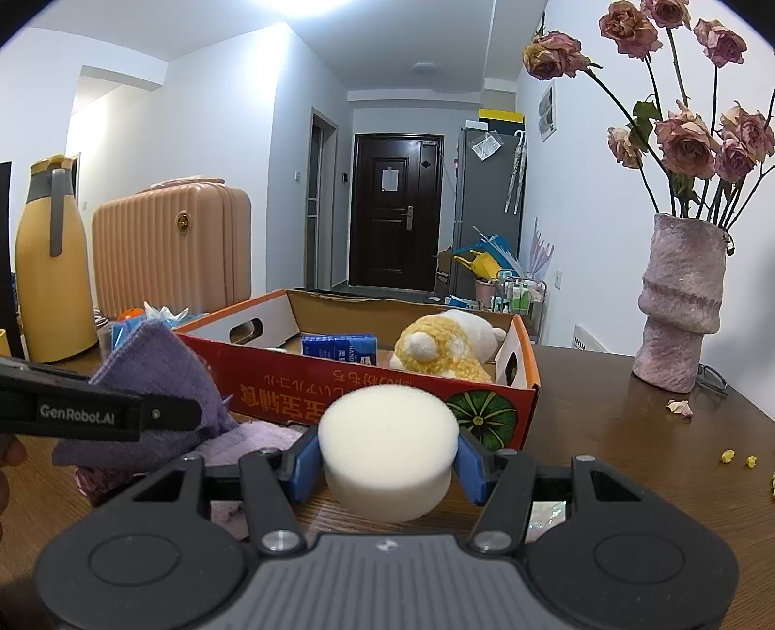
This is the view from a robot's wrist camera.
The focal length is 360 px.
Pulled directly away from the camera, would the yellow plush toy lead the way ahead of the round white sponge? yes
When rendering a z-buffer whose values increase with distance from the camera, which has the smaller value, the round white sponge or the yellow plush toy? the round white sponge
